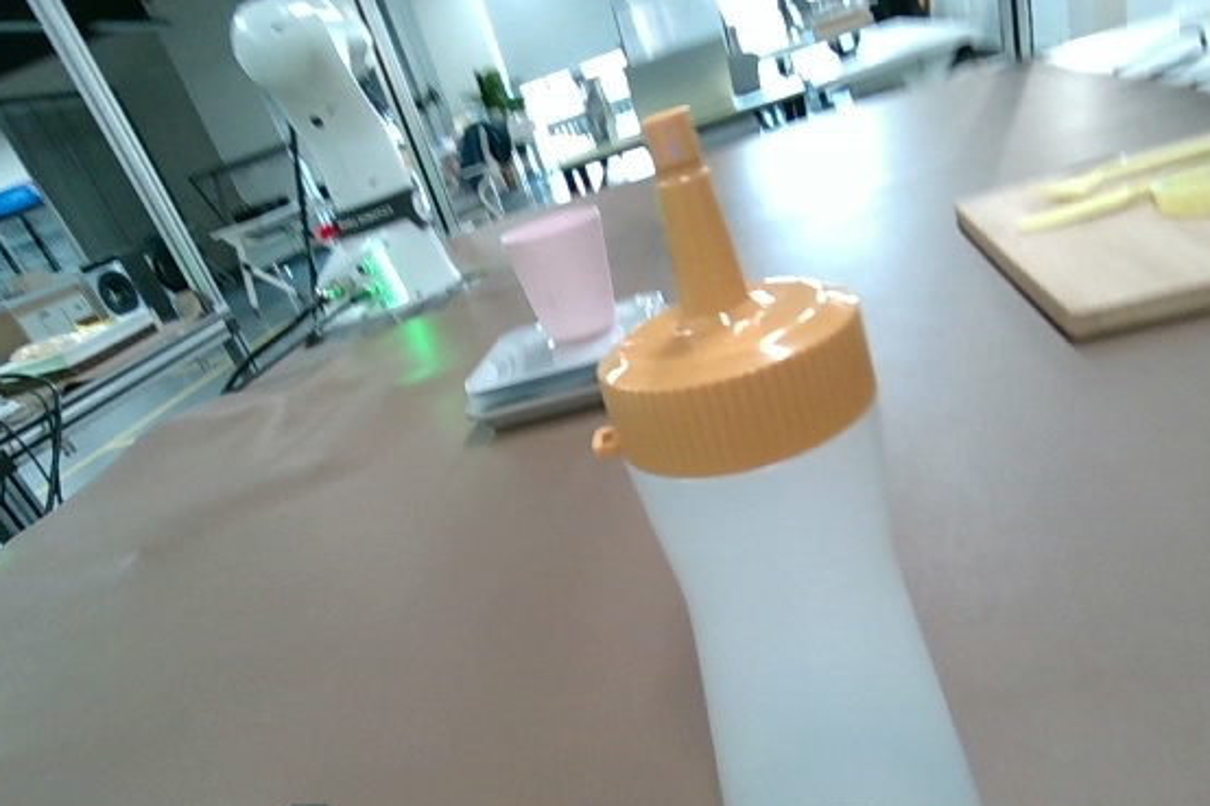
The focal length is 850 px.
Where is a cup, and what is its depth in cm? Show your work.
Location: (558, 250)
Opposite edges: (525, 292), (607, 264)
Span in the image = sqrt((607 - 525)^2 + (292 - 264)^2) = 87 px
Real span: about 6.4 cm
Depth = focal length * real span / span in the image = 850 * 6.4 / 87 = 62.5 cm
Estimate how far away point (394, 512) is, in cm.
55.7
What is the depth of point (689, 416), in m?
0.149
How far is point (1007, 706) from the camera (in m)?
0.265
